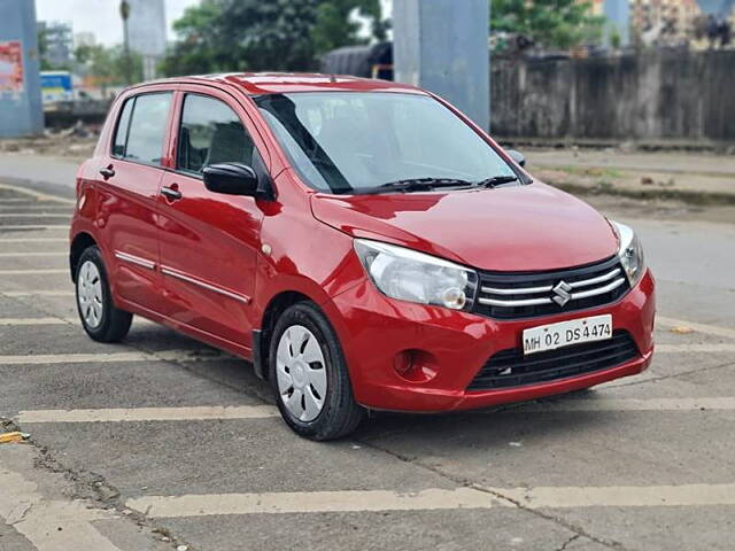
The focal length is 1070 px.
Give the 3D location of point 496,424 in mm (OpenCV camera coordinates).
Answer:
(619, 712, 5133)

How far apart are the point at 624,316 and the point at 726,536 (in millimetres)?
1317

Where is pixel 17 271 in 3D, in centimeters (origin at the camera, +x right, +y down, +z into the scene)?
(-328, -4, 1005)

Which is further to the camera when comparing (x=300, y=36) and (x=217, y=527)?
(x=300, y=36)

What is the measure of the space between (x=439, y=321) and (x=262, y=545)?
3.94 feet

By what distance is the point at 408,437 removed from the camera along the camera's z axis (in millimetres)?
4965

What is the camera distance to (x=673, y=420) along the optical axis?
5160 mm

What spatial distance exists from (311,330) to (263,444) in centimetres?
59

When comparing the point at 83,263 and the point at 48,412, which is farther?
the point at 83,263

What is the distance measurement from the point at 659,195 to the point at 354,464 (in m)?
11.1

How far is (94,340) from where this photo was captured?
7.11m

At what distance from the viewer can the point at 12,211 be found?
49.5ft

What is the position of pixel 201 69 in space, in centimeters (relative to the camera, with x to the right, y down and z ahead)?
(-852, -1058, 5503)

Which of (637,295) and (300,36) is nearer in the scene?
(637,295)

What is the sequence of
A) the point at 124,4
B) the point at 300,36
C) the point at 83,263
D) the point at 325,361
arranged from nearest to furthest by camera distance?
the point at 325,361 → the point at 83,263 → the point at 124,4 → the point at 300,36

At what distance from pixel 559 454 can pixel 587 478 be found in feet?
1.06

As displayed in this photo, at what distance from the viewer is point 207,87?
6.02 meters

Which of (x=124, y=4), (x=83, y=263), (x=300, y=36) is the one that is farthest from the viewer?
(x=300, y=36)

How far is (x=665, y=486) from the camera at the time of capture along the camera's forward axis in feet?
14.0

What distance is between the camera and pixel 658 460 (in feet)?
15.1

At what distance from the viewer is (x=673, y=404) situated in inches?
214

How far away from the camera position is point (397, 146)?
567 centimetres

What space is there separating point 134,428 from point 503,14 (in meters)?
40.3
